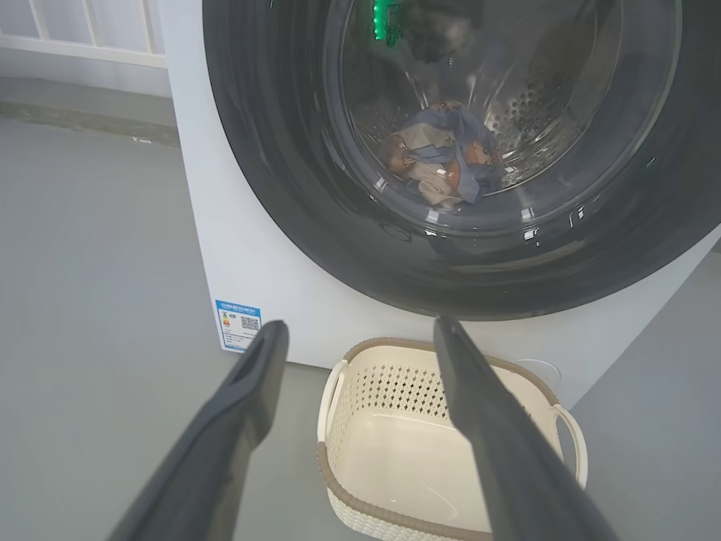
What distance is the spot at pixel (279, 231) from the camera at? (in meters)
0.417 m

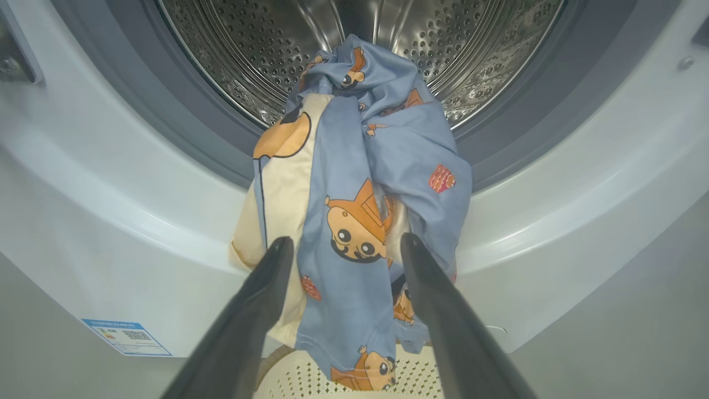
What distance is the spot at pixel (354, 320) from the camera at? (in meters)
0.162 m

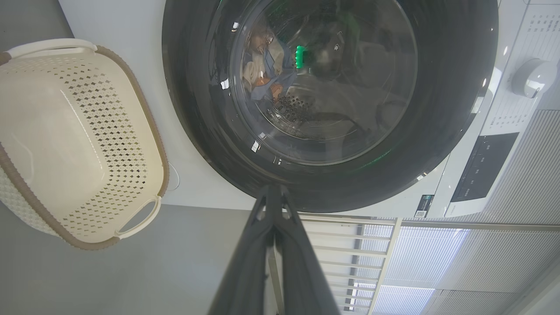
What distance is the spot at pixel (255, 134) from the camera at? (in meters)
0.392 m

